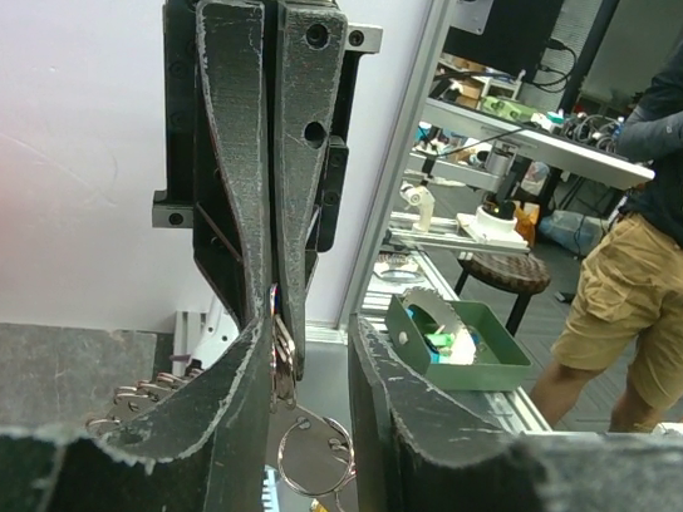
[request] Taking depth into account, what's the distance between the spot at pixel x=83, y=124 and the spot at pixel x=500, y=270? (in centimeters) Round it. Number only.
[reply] 136
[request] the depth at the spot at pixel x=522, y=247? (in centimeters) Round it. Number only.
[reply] 151
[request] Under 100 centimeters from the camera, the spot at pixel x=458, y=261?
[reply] No
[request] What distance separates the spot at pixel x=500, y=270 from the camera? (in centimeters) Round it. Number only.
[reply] 176
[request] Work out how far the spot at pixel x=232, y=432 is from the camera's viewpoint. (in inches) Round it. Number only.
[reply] 3
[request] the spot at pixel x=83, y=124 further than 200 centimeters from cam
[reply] No
